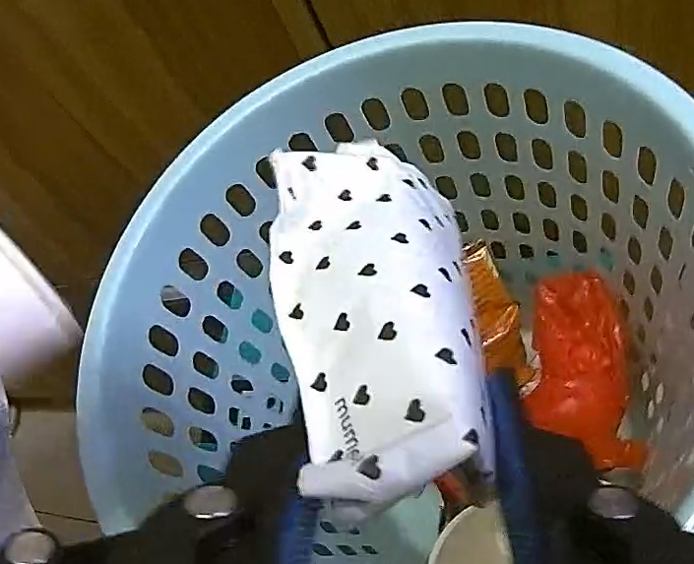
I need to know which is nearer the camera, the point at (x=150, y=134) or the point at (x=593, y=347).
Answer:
The point at (x=593, y=347) is closest.
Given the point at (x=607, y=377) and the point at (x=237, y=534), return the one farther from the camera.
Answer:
The point at (x=607, y=377) is further.
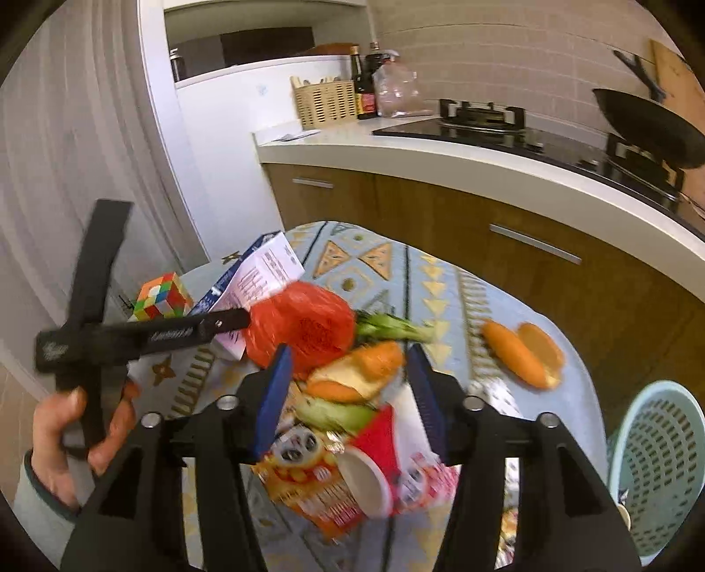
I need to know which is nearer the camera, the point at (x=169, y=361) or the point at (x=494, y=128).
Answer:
The point at (x=169, y=361) is closest.
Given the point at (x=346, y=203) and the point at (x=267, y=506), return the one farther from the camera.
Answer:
The point at (x=346, y=203) is further.
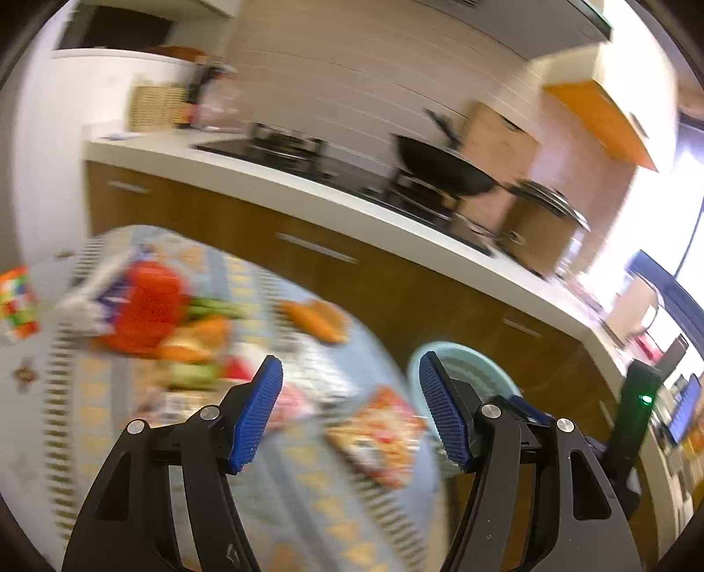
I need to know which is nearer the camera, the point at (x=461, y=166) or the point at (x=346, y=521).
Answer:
The point at (x=346, y=521) is closest.
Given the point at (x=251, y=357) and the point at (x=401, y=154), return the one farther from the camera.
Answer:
The point at (x=401, y=154) is further.
